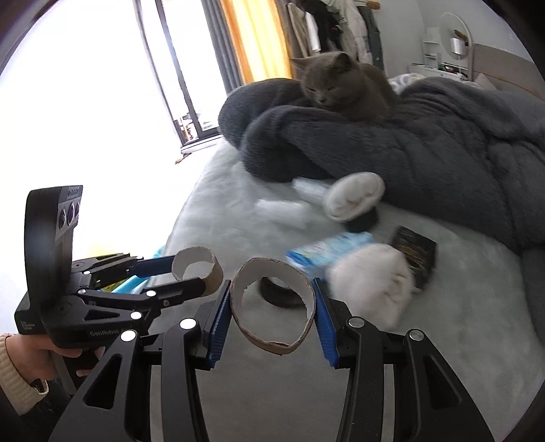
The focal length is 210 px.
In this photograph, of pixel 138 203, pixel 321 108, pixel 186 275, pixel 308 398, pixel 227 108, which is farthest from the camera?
pixel 138 203

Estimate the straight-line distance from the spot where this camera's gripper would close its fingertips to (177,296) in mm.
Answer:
75

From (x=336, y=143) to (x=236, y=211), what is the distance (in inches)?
6.72

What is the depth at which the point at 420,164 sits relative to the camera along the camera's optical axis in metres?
0.210

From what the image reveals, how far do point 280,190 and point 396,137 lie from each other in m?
0.202

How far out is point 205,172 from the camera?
1.532 ft

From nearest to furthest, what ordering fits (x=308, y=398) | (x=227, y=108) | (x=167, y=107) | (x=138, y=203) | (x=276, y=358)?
(x=308, y=398) < (x=276, y=358) < (x=227, y=108) < (x=138, y=203) < (x=167, y=107)

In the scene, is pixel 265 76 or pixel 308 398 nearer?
pixel 308 398

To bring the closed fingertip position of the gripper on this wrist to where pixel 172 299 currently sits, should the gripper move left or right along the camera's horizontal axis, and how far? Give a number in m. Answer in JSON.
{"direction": "left", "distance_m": 0.075}

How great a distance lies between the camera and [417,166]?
0.213 meters

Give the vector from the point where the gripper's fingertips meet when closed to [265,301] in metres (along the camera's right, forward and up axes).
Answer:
(-0.007, 0.051, -0.028)

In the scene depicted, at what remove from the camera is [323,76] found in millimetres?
254

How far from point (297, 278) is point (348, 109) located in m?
0.294

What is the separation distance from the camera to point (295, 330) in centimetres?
15.5

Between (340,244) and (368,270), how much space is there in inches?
2.67

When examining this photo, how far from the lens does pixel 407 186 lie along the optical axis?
222mm

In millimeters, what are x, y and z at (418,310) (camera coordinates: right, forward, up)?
(128, 140, -72)

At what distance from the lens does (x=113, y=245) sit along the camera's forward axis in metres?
0.860

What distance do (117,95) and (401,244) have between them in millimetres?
1937

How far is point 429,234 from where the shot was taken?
0.204m

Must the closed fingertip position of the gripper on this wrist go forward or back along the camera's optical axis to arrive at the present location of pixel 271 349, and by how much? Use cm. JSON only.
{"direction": "back", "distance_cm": 3.9}

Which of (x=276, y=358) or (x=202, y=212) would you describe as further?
(x=202, y=212)

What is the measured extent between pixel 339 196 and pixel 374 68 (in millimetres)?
346

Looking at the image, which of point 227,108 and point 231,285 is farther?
point 227,108

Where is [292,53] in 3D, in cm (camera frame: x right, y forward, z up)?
(16.8, 123.3, 141.9)

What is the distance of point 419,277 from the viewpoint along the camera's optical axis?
14.7 cm

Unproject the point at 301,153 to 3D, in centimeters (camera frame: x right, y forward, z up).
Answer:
(4.6, 31.0, 11.8)
